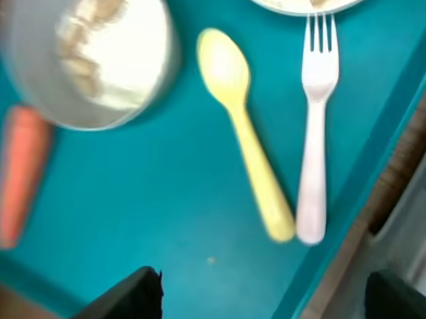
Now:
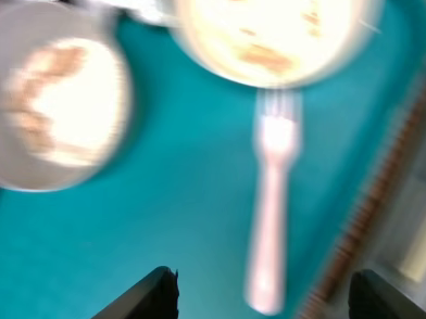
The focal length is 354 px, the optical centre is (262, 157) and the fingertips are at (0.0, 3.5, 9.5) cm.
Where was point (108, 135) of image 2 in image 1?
[153, 77]
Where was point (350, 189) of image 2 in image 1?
[394, 124]
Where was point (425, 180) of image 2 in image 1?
out of view
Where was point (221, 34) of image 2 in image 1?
out of view
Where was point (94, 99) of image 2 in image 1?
[138, 42]
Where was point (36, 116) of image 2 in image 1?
[87, 62]
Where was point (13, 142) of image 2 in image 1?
[68, 87]
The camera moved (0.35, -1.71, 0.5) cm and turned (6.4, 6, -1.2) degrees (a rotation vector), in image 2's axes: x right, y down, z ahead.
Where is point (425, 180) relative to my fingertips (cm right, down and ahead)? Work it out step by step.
In image 1: out of view, so can't triangulate
Depth by eye ~ 19.1 cm
Right of the camera = (x - centre x) * depth / focal length = (425 - 262) * 19.1 / 354 = 8.8 cm
Down from the camera = (y - centre y) * depth / focal length = (180 - 157) * 19.1 / 354 = 1.2 cm
Offset = (right, down, depth) - fingertips = (8.8, 1.2, 19.1) - (0.0, 3.5, 9.5) = (8.8, -2.3, 9.6) cm
Would the fingertips close on that exact spot? no
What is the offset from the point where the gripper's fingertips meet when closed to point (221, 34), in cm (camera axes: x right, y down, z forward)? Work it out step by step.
In image 1: out of view, so can't triangulate
Depth by eye ~ 23.2 cm
Right of the camera = (x - centre x) * depth / focal length = (221 - 262) * 23.2 / 354 = -2.7 cm
Down from the camera = (y - centre y) * depth / focal length = (34 - 157) * 23.2 / 354 = -8.1 cm
Offset = (right, down, depth) - fingertips = (-2.7, -8.1, 23.2) - (0.0, 3.5, 9.5) = (-2.7, -11.6, 13.7) cm
Would the fingertips close on that exact spot? no
